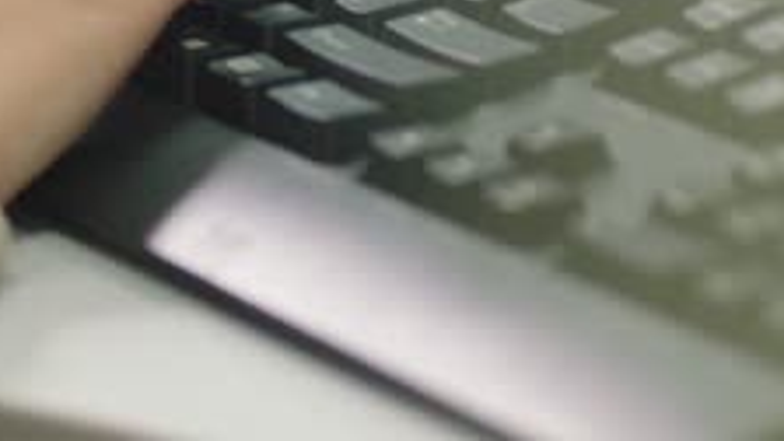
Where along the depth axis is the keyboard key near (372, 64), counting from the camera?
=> 98.8 cm
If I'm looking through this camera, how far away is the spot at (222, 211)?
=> 96.6 cm
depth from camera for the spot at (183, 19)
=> 104.0 cm
